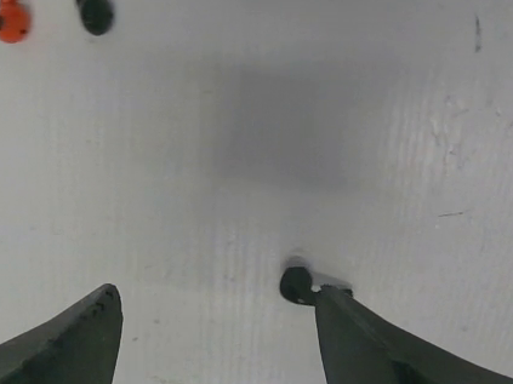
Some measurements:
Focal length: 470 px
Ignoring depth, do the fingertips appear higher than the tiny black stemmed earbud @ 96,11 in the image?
no
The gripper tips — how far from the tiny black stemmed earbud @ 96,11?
around 122 mm
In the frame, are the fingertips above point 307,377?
yes
